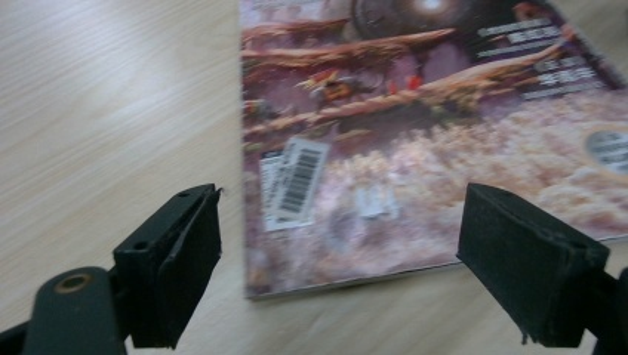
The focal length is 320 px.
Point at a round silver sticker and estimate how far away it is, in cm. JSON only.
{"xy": [608, 142], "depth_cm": 14.1}
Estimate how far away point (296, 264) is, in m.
0.131
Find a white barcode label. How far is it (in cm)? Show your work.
Location: (304, 159)
Endpoints: (279, 174), (316, 184)
Size in the image = √((316 − 279)² + (184 − 174)²) = 38 px
Actual size ≈ 1.8 cm
Distance from the camera = focal length × actual size / size in the image = 320 × 1.8 / 38 = 15.2 cm
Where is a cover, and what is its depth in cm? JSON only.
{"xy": [415, 96], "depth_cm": 16.3}
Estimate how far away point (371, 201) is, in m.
0.139
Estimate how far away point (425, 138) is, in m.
0.150
